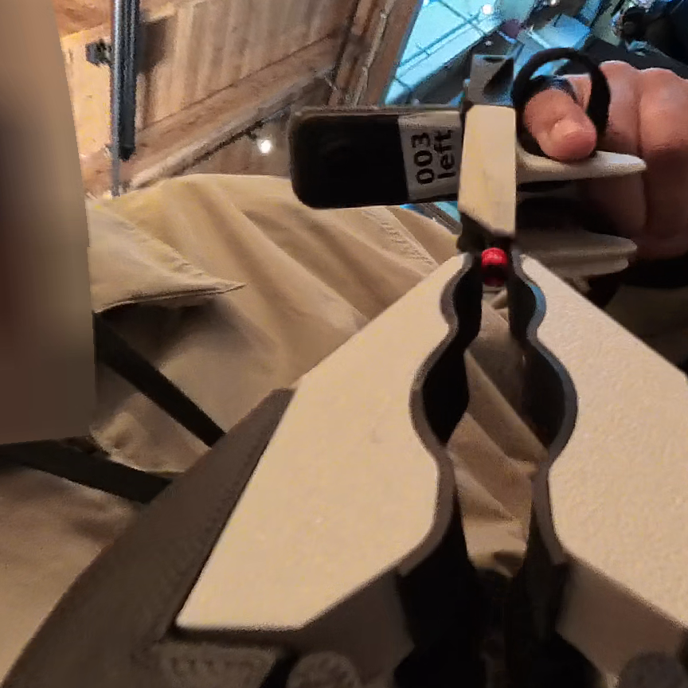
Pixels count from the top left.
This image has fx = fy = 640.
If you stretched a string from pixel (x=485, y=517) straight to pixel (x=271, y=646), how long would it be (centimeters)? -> 27.5 cm.
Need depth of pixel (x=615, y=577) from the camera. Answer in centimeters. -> 6.3 cm.
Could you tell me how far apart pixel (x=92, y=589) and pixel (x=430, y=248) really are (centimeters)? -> 41.5 cm.
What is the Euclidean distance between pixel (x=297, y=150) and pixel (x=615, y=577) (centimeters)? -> 25.6 cm.
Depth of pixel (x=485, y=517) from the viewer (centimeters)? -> 32.3 cm.
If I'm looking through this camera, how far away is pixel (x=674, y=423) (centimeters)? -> 8.1 cm.
